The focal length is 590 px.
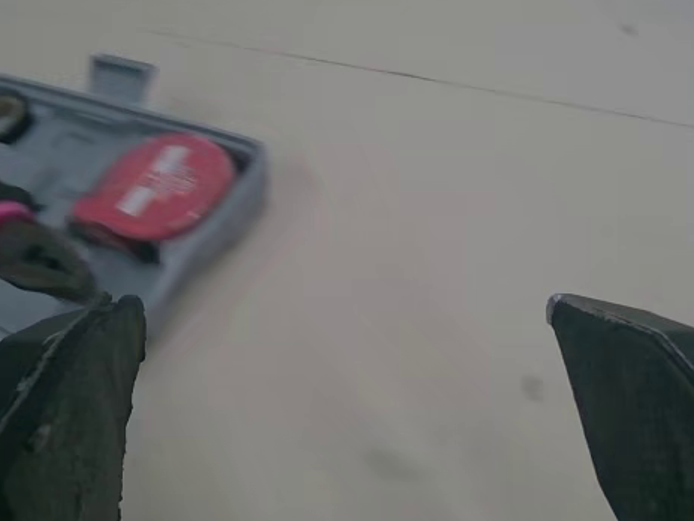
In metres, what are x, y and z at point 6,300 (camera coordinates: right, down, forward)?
(-0.125, 0.014, 0.207)

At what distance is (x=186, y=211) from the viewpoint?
22.0 cm

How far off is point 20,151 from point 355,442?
22.0cm

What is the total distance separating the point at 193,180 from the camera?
8.98 inches

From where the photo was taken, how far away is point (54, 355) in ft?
0.216

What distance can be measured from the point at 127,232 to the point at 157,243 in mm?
14

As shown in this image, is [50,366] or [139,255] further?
[139,255]

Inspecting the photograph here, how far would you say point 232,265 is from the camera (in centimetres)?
22.0

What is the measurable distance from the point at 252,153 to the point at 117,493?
17.5 cm

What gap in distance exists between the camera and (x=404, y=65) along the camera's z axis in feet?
0.969

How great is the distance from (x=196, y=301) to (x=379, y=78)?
0.481 feet

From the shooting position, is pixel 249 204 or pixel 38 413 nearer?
pixel 38 413

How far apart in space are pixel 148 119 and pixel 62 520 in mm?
239

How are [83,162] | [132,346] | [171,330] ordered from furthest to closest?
[83,162] → [171,330] → [132,346]

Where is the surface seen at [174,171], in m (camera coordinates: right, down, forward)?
(-0.068, -0.035, 0.231)

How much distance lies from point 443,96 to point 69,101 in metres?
0.187

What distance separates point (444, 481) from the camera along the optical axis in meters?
0.156

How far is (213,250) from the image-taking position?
223mm

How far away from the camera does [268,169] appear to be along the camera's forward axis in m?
0.254

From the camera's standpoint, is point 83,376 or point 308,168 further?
point 308,168

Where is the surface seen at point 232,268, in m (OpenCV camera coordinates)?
(-0.043, 0.003, 0.219)

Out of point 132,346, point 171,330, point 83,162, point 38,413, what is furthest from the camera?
point 83,162

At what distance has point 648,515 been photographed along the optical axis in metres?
0.074
